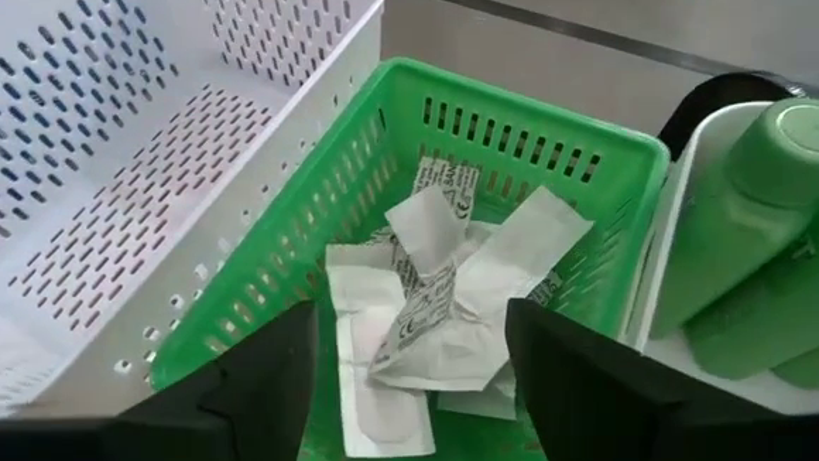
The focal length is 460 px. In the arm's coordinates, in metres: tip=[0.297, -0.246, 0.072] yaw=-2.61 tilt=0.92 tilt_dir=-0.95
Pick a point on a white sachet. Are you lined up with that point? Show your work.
White sachet: pixel (387, 430)
Where the gripper would land if lowered vertically: (425, 377)
Offset right in the image ≈ -0.012 m
Offset up in the image ≈ -0.017 m
Image right, in the arm's axes = (cos(yaw), sin(yaw)) = (cos(-2.61), sin(-2.61)) = (-0.862, -0.507)
Image up, in the arm's axes = (-sin(yaw), cos(yaw)) = (0.507, -0.862)
Move = offset right × image right + offset up × image up = -0.012 × (-0.862, -0.507) + (-0.017) × (0.507, -0.862) = (0.002, 0.021) m
New position = tip + move = (0.297, -0.246) + (0.002, 0.021) = (0.299, -0.225) m
Distance to move = √(0.002² + 0.021²) = 0.021 m
Lined up (within 0.02 m)? 0.021 ≥ 0.02, so no
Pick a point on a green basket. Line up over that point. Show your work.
Green basket: pixel (421, 112)
Where the gripper would land if lowered vertically: (425, 377)
Offset right in the image ≈ 0.005 m
Offset up in the image ≈ 0.109 m
Image right, in the arm's axes = (cos(yaw), sin(yaw)) = (cos(-2.61), sin(-2.61)) = (-0.862, -0.507)
Image up, in the arm's axes = (-sin(yaw), cos(yaw)) = (0.507, -0.862)
Move = offset right × image right + offset up × image up = 0.005 × (-0.862, -0.507) + 0.109 × (0.507, -0.862) = (0.051, -0.096) m
New position = tip + move = (0.297, -0.246) + (0.051, -0.096) = (0.348, -0.342) m
Distance to move = √(0.051² + (-0.096)²) = 0.109 m
Lined up before the move (within 0.02 m)? 0.109 ≥ 0.02, so no
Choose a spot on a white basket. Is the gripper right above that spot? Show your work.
White basket: pixel (130, 102)
Where the gripper would land if lowered vertically: (425, 377)
Offset right in the image ≈ -0.152 m
Offset up in the image ≈ 0.151 m
Image right, in the arm's axes = (cos(yaw), sin(yaw)) = (cos(-2.61), sin(-2.61)) = (-0.862, -0.507)
Image up, in the arm's axes = (-sin(yaw), cos(yaw)) = (0.507, -0.862)
Move = offset right × image right + offset up × image up = -0.152 × (-0.862, -0.507) + 0.151 × (0.507, -0.862) = (0.208, -0.053) m
New position = tip + move = (0.297, -0.246) + (0.208, -0.053) = (0.505, -0.299) m
Distance to move = √(0.208² + (-0.053)²) = 0.215 m
Lined up (within 0.02 m)? 0.215 ≥ 0.02, so no
